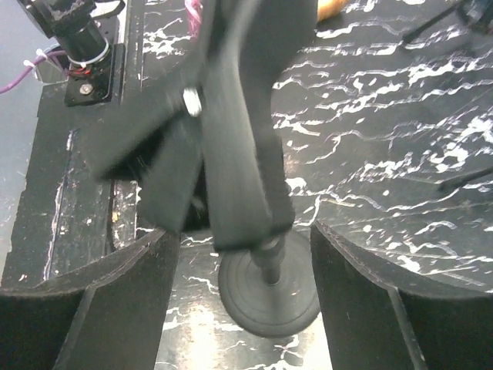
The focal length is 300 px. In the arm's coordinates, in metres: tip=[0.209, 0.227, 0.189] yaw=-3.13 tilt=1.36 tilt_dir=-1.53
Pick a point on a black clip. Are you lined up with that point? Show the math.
Black clip: at (196, 132)
Spot straight below the gripper: (243, 228)
Gap right in the image ≈ 0.000 m
Gap up in the image ≈ -0.014 m, after correcting for the viewing angle (in raw pixels, the point is above the landing spot)
Image right, in the arm's axes = (cos(yaw), sin(yaw)) = (cos(-3.13), sin(-3.13)) = (-1.000, -0.012)
Image up, in the arm's axes = (-sin(yaw), cos(yaw)) = (0.012, -1.000)
Move = gap right * image right + gap up * image up = 0.000 * (-1.000, -0.012) + (-0.014) * (0.012, -1.000) = (0.000, 0.014) m
New position = tip + move = (0.209, 0.227) + (0.000, 0.014) = (0.209, 0.241) m
Length of the move = sqrt(0.000^2 + 0.014^2) = 0.014 m
Lined up (within 0.02 m)? 0.014 < 0.02, so yes
